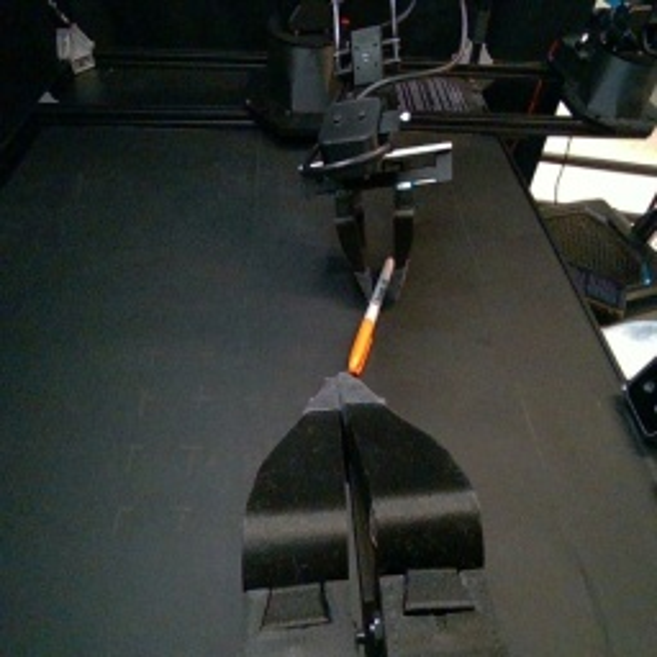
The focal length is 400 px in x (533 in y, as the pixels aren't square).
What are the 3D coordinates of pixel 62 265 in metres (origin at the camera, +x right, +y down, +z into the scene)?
(-0.303, -0.058, 0.456)

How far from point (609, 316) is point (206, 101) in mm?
756

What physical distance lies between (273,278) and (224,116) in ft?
0.952

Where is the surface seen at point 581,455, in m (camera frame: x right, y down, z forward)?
(0.235, 0.085, 0.368)

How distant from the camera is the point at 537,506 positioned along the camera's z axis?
13.43 inches

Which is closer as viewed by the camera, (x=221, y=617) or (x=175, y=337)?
(x=221, y=617)

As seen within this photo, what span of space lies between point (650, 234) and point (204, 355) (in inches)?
35.30

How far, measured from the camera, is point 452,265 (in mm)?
494

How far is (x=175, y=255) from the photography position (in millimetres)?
475

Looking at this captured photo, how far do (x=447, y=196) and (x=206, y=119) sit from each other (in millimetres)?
384

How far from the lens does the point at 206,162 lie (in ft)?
1.905

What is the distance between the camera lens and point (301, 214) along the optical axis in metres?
0.530

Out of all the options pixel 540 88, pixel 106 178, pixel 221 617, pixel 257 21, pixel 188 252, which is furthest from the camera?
pixel 540 88

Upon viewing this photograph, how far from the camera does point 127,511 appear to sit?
1.044 feet

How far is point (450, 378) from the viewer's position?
0.406 m

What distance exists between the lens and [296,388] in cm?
38.9

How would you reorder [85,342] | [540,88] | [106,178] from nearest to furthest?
[85,342] < [106,178] < [540,88]

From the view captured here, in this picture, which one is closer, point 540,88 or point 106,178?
point 106,178

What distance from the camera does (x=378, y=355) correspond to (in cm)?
41.5

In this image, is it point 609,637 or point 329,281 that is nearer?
point 609,637

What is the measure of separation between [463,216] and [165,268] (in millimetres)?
387

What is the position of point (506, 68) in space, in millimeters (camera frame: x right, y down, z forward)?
(350, -388, 776)

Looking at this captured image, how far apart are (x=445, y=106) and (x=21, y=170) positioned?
2.204 feet
